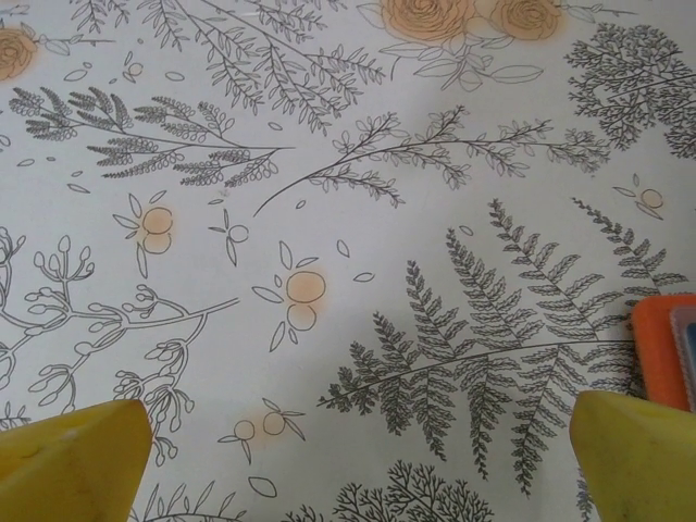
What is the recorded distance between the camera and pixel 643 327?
12.7 cm

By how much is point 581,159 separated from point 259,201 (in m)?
0.118

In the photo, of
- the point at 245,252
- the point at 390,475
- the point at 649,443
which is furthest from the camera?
the point at 245,252

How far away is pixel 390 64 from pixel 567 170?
0.078 meters

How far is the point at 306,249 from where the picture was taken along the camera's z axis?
145mm

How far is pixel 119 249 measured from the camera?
0.145 meters

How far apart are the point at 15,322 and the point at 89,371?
32mm

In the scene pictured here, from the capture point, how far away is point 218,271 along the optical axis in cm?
14.3

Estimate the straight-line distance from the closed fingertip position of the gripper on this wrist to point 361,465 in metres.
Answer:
0.041

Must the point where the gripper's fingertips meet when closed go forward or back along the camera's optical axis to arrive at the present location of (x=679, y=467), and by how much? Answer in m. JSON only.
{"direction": "back", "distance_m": 0.029}

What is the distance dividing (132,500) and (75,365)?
0.065 meters

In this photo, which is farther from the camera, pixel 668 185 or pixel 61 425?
pixel 668 185

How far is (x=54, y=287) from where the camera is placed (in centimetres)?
14.2

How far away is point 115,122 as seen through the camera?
0.527 feet

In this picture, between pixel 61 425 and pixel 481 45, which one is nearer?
pixel 61 425

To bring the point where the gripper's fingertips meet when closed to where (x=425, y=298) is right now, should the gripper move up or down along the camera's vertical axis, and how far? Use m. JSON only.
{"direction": "up", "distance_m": 0.022}

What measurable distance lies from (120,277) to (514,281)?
0.133 meters

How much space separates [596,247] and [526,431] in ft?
0.217

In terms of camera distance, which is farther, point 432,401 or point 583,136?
point 583,136

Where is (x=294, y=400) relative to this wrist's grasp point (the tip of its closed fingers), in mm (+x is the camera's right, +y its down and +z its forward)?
(-20, 9, 37)

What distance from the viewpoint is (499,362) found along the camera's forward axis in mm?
133

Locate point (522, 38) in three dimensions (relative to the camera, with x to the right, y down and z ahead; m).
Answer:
(0.069, -0.091, 0.170)

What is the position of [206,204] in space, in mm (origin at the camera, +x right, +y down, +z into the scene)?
(-52, -20, 150)

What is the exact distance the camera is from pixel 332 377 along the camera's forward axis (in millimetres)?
132

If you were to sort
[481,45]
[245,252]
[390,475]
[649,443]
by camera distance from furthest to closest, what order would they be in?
[481,45]
[245,252]
[390,475]
[649,443]

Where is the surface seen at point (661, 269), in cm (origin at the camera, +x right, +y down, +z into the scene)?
(10.5, 0.3, 14.2)

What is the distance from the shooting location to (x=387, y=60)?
16.8 centimetres
